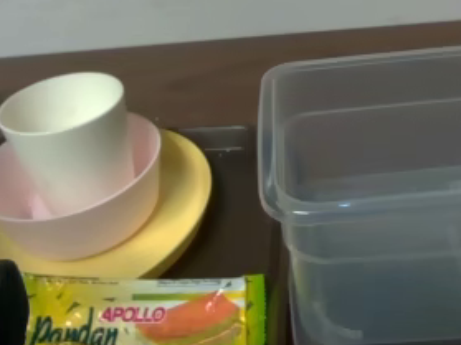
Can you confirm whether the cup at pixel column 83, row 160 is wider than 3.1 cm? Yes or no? Yes.
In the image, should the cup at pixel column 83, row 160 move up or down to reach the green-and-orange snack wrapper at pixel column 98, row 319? Down.
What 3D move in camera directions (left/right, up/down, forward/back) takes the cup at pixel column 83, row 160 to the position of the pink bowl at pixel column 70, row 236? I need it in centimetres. 0.9 cm to the left, 4.5 cm down, 0.4 cm forward.
